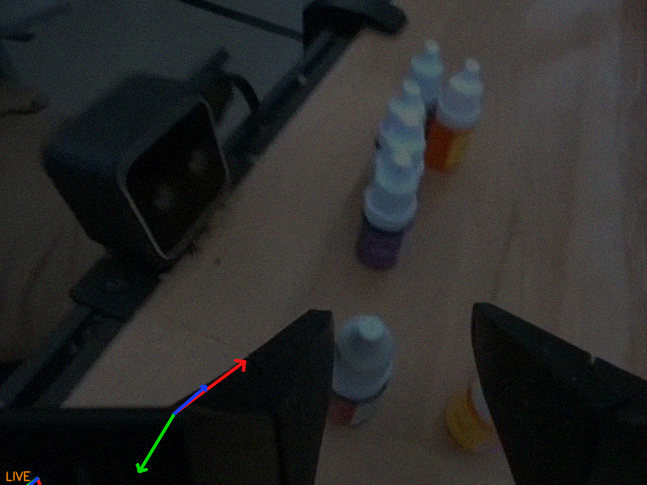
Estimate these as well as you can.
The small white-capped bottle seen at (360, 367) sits 1.6 cm from the gripper's fingertips.
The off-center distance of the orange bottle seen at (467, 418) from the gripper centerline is 1.9 cm right.
